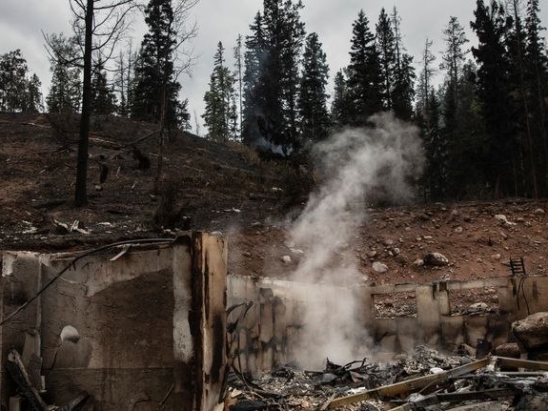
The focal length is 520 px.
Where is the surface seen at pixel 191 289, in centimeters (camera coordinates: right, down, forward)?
(-77, 78, 482)

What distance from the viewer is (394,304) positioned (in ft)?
49.3

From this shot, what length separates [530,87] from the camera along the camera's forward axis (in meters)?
29.5

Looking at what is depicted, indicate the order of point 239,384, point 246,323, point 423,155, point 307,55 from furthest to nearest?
point 307,55, point 423,155, point 246,323, point 239,384

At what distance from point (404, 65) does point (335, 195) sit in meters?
21.2

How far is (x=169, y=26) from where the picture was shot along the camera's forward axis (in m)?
24.5

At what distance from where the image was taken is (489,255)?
683 inches

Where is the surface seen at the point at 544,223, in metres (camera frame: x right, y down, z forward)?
(9.80, 0.66, 18.61)

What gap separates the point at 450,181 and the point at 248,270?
2218cm

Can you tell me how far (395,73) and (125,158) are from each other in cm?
1863

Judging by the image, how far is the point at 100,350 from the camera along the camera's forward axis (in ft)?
16.5

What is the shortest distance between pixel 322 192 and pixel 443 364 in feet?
32.4

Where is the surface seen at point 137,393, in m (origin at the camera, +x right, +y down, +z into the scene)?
(-1.27, 1.75, 4.82)

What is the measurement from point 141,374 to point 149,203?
14.1 m

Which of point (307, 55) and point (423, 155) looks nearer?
point (423, 155)

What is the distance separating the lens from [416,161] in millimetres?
24709

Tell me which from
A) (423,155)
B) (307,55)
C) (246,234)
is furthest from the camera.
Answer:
(307,55)

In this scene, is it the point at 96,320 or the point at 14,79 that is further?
the point at 14,79

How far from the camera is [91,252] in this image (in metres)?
5.04

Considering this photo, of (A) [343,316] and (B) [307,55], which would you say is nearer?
(A) [343,316]

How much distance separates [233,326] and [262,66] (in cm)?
3345

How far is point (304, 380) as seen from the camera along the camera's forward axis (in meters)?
8.65

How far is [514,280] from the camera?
38.2ft
